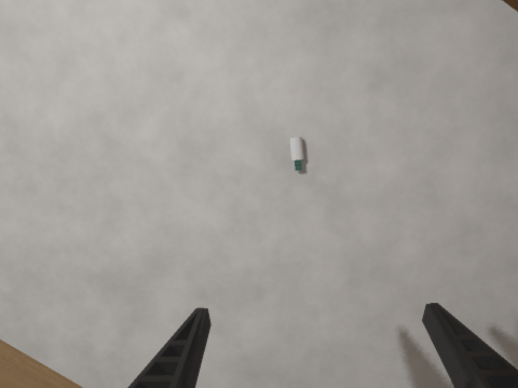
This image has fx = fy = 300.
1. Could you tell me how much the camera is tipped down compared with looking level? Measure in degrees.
78
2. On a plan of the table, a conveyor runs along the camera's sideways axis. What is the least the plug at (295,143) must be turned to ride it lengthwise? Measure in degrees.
84
